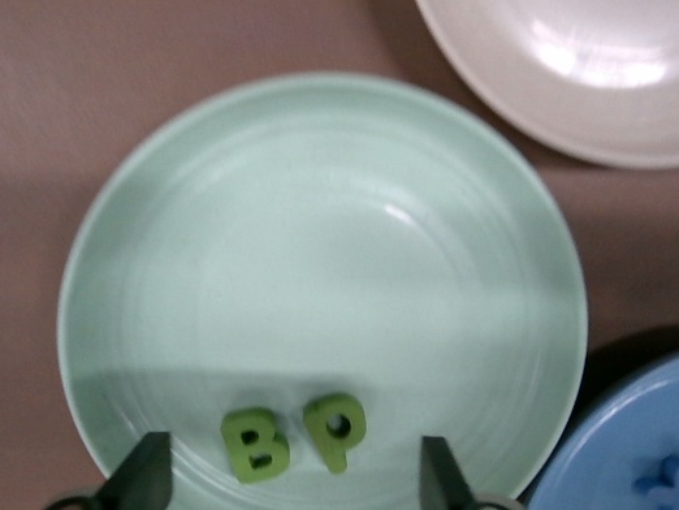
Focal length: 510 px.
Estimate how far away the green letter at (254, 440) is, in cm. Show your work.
Physical size: about 3.1 cm
Edge pixels: (245, 410), (267, 478)
Size in pixels = sqrt((267 - 245)^2 + (478 - 410)^2) = 71 px
Depth = focal length * physical size / size in pixels = 510 * 3.1 / 71 = 22.3 cm
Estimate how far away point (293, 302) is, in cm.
20.6
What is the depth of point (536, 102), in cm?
18.5
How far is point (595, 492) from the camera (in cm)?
22.8
